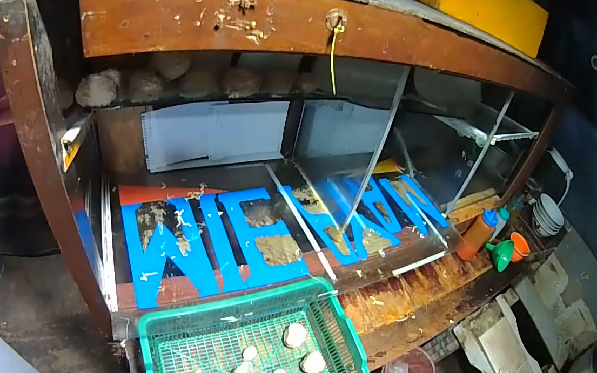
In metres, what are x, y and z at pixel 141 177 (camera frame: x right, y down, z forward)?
(-0.380, -0.022, 0.752)

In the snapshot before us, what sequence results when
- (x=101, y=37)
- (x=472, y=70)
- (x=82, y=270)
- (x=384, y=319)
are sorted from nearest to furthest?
(x=101, y=37)
(x=82, y=270)
(x=472, y=70)
(x=384, y=319)

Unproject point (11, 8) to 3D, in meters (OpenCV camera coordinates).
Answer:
(-0.198, -0.136, 0.148)

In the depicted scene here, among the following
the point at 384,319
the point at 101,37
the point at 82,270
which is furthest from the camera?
the point at 384,319

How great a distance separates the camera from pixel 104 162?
689 mm

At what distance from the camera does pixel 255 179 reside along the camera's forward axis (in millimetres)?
829

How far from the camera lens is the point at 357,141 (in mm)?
986

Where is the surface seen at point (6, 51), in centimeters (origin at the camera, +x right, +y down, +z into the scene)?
(-21.5, -10.9, 16.6)

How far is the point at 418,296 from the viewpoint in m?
0.85

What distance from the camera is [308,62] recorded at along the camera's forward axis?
0.77 meters

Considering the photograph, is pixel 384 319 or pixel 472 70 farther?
pixel 384 319

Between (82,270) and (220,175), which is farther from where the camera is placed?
(220,175)

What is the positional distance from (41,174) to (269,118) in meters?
0.65

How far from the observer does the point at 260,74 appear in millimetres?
694

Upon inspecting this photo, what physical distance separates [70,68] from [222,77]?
29.6 centimetres

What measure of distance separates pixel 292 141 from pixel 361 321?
50.4 centimetres

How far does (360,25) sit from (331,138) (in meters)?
0.61

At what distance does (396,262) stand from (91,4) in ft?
2.41

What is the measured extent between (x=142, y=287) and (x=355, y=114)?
0.72 metres

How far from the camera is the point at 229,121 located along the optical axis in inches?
31.73

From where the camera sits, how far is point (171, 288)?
537 mm

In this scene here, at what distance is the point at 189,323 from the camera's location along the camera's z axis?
50.2cm
